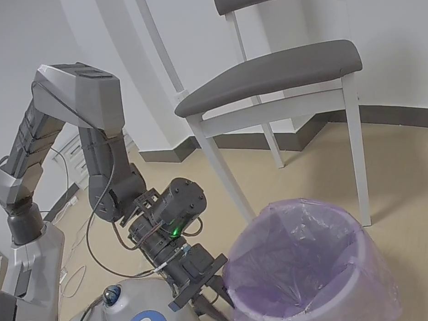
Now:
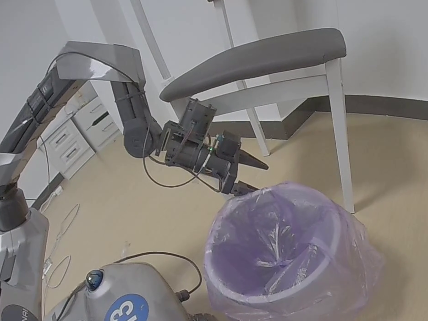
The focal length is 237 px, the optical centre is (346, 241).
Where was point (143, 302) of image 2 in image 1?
[161, 319]
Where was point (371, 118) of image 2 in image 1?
[385, 128]
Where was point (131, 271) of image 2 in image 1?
[149, 286]
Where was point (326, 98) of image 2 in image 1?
[341, 112]
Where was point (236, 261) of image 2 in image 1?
[255, 278]
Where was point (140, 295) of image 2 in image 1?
[158, 311]
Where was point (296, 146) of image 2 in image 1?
[310, 158]
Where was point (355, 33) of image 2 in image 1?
[368, 44]
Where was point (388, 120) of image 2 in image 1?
[402, 129]
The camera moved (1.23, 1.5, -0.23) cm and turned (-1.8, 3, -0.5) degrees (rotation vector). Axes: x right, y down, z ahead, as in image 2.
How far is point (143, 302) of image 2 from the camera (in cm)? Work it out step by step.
In image 1: (161, 319)
Lens distortion: too large to triangulate
Depth by eye ≈ 30.0 cm
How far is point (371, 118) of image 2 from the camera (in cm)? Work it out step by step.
In image 1: (385, 128)
Lens distortion: too large to triangulate
Depth by eye ≈ 102.7 cm
